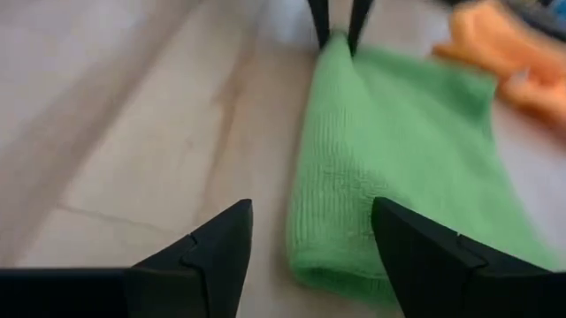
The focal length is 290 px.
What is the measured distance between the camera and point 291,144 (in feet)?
0.514

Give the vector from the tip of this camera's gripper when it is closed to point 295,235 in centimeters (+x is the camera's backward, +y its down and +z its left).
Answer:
(-0.3, 1.1, 0.6)

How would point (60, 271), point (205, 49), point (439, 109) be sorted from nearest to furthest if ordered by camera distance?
point (60, 271), point (205, 49), point (439, 109)

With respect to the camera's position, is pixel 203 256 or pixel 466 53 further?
pixel 466 53

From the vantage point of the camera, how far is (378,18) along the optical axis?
1.138 ft

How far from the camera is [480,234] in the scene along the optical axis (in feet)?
0.500

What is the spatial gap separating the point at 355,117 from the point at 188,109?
8.9cm

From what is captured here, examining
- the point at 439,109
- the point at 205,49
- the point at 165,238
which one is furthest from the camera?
the point at 439,109

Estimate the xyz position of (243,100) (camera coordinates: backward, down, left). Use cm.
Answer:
(-16.4, -3.5, 2.4)

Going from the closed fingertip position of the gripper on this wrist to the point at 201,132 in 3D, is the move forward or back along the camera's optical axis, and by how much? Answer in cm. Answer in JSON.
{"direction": "forward", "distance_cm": 2.9}

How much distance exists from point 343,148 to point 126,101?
106 millimetres

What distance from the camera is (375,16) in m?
0.346

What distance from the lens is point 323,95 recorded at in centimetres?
16.9

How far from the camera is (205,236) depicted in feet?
0.241

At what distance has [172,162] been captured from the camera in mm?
123

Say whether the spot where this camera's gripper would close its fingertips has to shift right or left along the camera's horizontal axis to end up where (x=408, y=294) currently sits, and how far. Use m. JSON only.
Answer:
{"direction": "right", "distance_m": 0.025}

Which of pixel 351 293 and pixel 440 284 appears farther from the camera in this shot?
pixel 351 293

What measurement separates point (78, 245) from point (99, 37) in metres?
0.117

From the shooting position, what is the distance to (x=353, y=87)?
0.181 metres

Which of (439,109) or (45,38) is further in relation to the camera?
(439,109)

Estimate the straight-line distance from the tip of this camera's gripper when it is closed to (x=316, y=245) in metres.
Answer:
0.014

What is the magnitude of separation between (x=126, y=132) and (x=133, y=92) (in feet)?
0.086

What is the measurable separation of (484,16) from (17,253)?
0.428 m

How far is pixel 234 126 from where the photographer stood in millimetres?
149

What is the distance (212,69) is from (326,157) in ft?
0.295

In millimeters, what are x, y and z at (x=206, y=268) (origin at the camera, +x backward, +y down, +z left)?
(-60, 23, 17)

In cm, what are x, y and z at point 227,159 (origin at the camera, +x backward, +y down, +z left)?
(-13.5, -0.1, 2.7)
